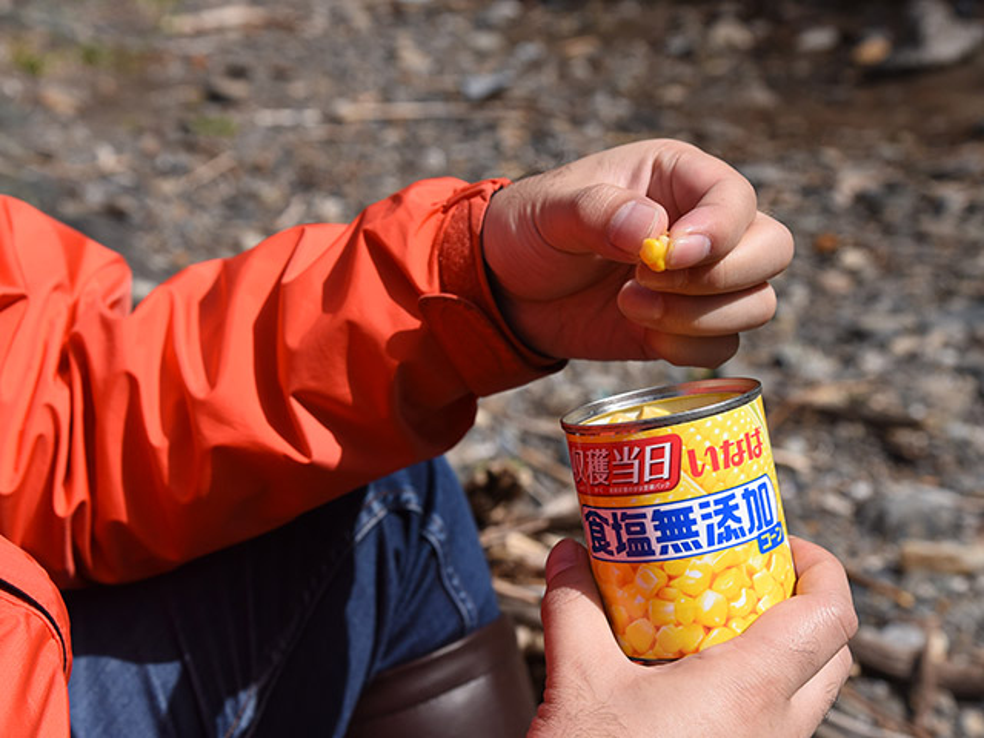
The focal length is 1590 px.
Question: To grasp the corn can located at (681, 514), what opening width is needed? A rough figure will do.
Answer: 0.06 metres.

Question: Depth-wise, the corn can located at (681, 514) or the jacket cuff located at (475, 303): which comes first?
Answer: The corn can.

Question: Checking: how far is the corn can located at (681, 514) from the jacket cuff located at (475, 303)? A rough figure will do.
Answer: 0.14 metres.

